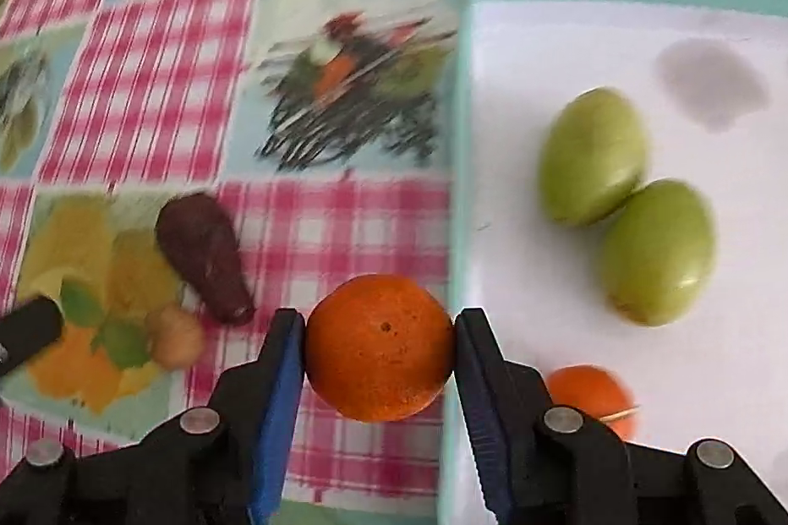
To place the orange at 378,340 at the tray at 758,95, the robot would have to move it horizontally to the right in the image.
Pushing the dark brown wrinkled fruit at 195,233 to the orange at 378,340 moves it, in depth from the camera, closer
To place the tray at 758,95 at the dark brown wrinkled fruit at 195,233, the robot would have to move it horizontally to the left in the image.
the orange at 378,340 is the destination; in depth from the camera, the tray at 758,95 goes closer
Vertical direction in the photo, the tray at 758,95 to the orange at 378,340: down.
